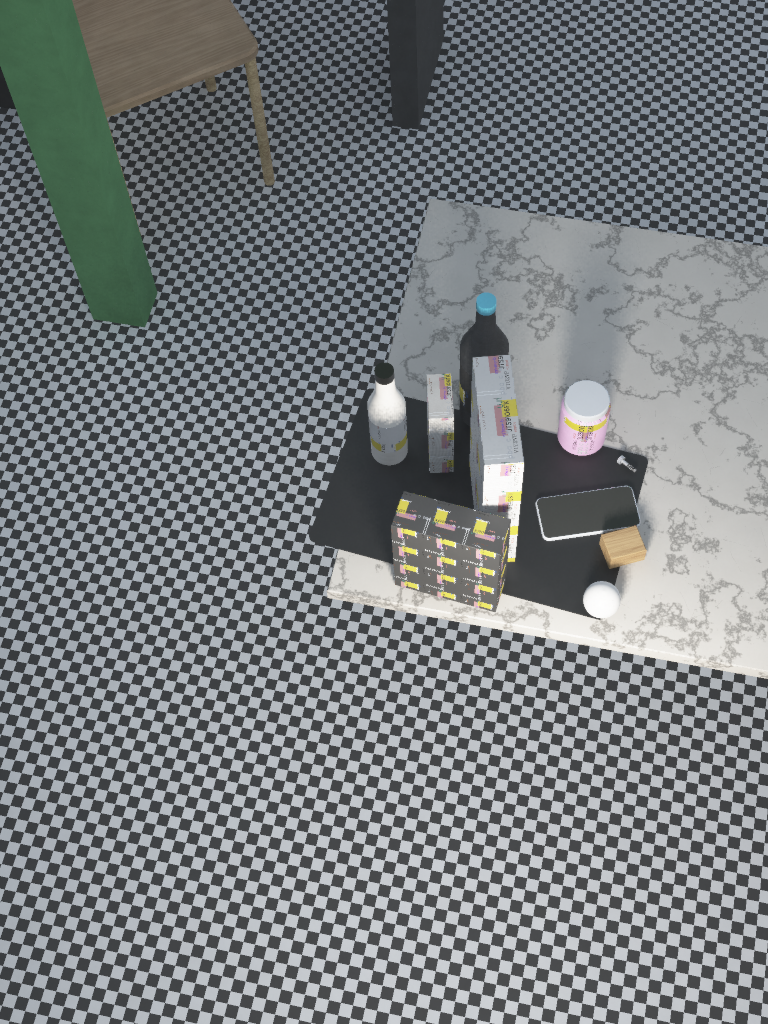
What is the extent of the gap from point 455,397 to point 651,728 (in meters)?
0.975

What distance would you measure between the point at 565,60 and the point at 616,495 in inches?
79.73

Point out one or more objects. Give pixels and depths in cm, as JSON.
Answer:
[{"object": "box", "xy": [496, 442], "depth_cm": 198.1}]

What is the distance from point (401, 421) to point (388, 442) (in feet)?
0.168

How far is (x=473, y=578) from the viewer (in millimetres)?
2111

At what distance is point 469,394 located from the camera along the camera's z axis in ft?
7.455

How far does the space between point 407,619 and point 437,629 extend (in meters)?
0.070

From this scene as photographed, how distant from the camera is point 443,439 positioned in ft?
7.294

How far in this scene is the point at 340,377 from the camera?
11.224 feet

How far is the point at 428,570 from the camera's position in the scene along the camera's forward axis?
213.7 cm

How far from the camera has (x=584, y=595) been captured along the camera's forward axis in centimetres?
216.0

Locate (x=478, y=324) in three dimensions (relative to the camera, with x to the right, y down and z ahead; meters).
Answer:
(0.142, -0.283, 2.140)

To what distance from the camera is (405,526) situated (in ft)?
6.710

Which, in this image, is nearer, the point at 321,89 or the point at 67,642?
the point at 67,642

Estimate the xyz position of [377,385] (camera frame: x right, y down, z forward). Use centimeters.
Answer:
(-1.0, -19.2, 215.5)

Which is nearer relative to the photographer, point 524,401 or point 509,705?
point 524,401

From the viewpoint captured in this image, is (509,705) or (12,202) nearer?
(509,705)

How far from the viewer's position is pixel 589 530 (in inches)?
88.36
